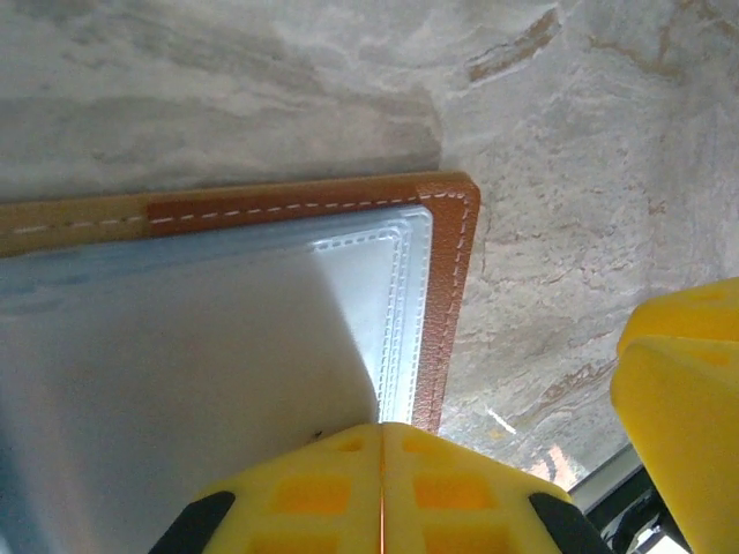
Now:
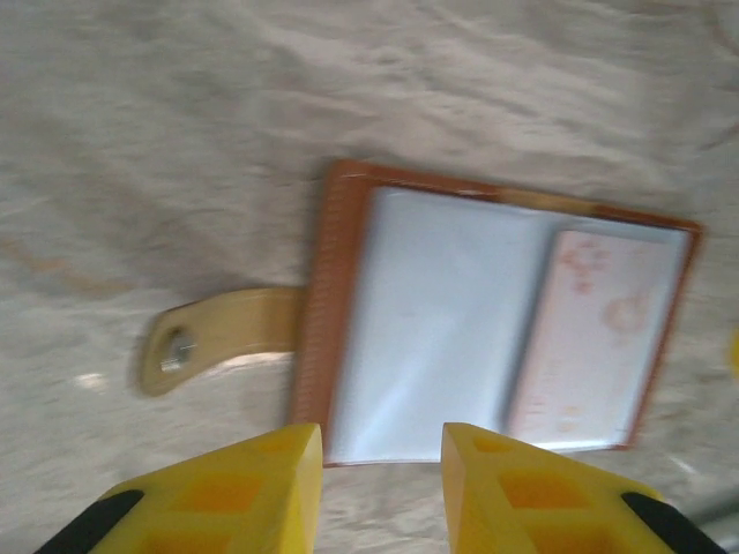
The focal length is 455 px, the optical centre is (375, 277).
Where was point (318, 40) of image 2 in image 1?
out of view
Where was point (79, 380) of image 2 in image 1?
out of view
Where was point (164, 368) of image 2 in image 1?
out of view
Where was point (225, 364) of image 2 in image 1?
out of view
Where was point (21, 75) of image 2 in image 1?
out of view
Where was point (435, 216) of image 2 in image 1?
out of view
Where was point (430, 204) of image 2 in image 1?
out of view
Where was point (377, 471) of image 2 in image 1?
out of view
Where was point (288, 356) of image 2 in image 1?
out of view
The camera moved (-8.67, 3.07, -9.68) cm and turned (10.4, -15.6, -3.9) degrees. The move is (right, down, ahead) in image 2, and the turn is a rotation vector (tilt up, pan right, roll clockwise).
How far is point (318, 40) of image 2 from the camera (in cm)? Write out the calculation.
Match in image 1: out of view, so can't triangulate
Depth by eye ≈ 12.3 cm
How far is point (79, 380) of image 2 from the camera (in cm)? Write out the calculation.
Match in image 1: out of view, so can't triangulate
Depth by eye ≈ 13.1 cm
